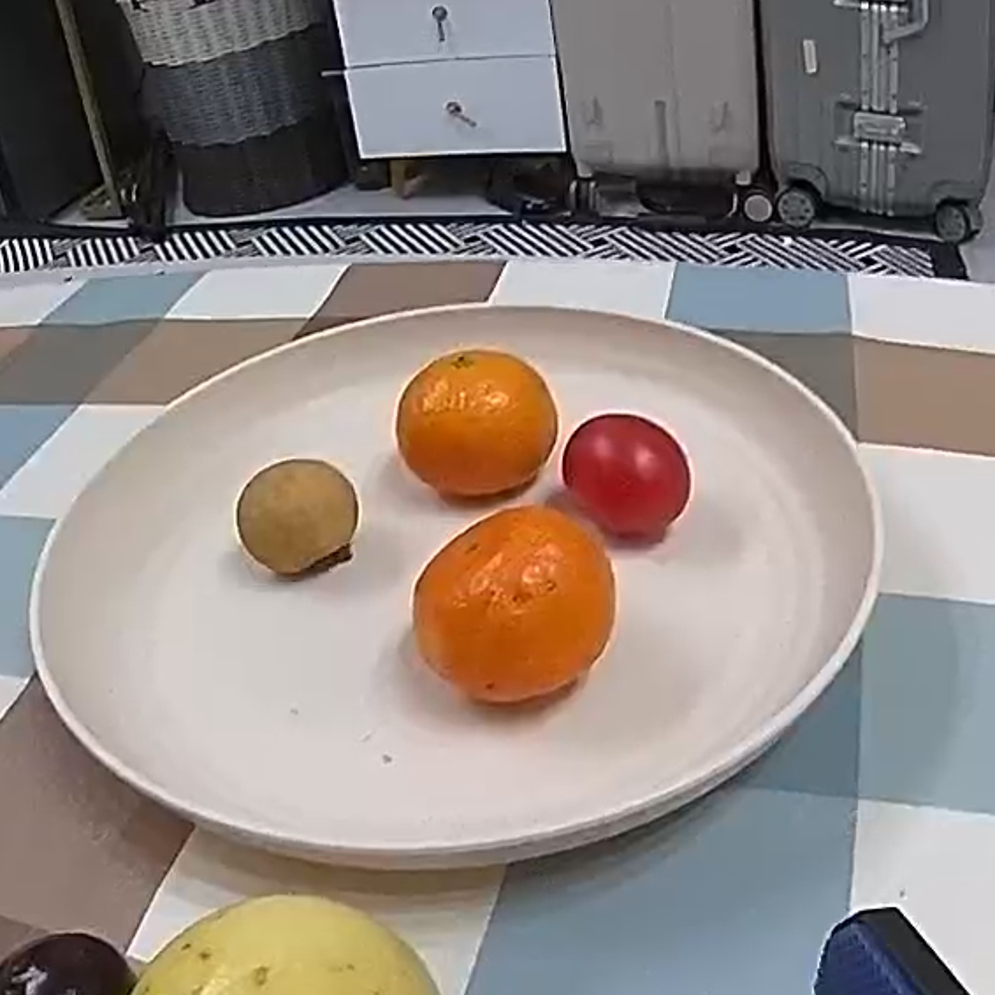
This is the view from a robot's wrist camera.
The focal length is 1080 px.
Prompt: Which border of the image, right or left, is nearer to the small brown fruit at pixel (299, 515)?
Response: left

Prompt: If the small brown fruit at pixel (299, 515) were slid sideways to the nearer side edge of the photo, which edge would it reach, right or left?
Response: left

